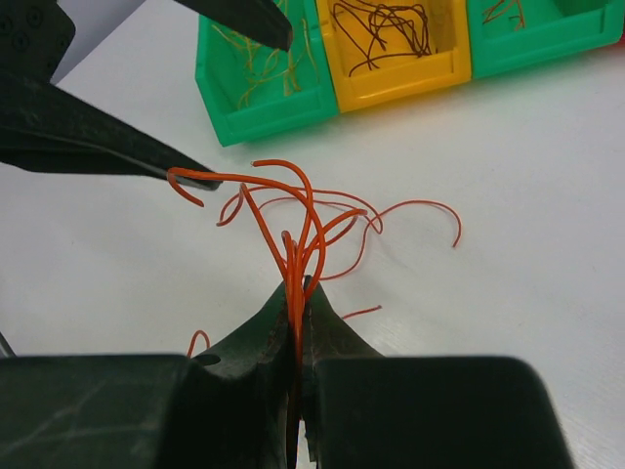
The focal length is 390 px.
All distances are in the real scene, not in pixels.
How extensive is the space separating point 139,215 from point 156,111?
0.474 feet

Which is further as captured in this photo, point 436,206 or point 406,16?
point 406,16

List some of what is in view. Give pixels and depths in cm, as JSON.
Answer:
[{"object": "yellow bin", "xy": [391, 54], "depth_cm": 40.5}]

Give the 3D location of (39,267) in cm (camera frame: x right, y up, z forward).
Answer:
(-29.2, -3.2, 40.4)

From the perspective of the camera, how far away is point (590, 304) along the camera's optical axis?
0.263 metres

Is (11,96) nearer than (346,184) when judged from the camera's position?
Yes

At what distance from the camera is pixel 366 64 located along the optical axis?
0.407m

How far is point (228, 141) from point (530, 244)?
0.280 metres

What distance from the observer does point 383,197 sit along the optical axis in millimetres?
339

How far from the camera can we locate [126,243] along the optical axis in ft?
1.274

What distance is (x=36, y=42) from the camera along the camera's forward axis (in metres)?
0.136

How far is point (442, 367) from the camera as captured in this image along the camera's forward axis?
0.033 m

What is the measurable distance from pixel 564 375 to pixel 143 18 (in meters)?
0.665

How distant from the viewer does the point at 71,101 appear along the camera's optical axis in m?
0.106

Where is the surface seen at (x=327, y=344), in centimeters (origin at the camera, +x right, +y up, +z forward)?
(0.3, -2.3, 8.3)

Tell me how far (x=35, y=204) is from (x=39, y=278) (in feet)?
0.343

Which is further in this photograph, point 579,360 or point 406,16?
point 406,16

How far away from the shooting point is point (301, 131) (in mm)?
395
